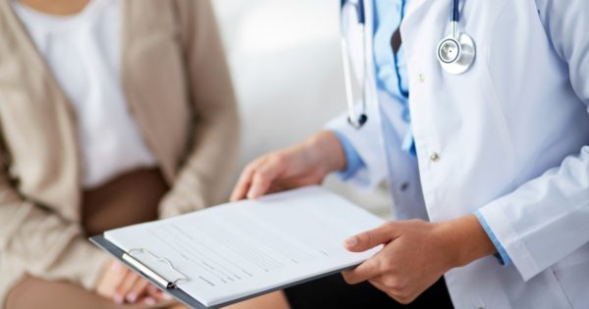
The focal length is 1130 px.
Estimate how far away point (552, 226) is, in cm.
162.5
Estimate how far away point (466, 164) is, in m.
1.670
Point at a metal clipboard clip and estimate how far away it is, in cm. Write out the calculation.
Pixel: (153, 273)
Edge pixels: (124, 253), (186, 282)
Size in pixels = sqrt((186 - 124)^2 + (282 - 253)^2) = 68 px
True size: about 9.5 cm
Depth = focal length * true size / size in pixels = 1130 * 9.5 / 68 = 157.9 cm
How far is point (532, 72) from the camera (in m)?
1.622
